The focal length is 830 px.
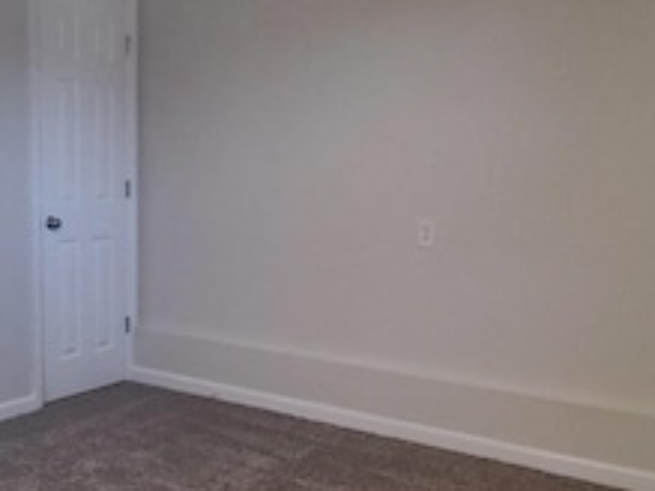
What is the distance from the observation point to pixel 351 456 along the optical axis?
3768 mm

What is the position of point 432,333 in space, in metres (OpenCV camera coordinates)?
(0.48, 0.43, 4.02)

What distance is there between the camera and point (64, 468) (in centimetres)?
341

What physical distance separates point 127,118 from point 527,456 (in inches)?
110

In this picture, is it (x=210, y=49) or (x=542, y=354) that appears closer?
(x=542, y=354)

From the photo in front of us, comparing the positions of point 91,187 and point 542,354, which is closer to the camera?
point 542,354

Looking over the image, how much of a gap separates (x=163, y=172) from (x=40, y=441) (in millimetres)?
1721

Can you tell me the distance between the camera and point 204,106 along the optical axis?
456cm

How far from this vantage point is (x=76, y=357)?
4514mm

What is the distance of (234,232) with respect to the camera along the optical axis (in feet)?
14.8

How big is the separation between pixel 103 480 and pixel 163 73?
2370 millimetres

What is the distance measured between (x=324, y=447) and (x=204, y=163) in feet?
5.62

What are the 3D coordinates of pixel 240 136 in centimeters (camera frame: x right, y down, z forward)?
(-48, -57, 447)

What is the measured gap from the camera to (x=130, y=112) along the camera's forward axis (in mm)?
4715

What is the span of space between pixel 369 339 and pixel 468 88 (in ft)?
4.19

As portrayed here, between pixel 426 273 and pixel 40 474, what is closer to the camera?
pixel 40 474

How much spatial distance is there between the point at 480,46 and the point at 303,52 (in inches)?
35.5

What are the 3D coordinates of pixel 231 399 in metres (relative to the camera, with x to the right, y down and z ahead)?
(-0.55, 0.87, 4.54)

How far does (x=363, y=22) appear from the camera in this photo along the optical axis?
13.4 ft

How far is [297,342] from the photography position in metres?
4.39

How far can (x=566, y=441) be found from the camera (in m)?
3.70
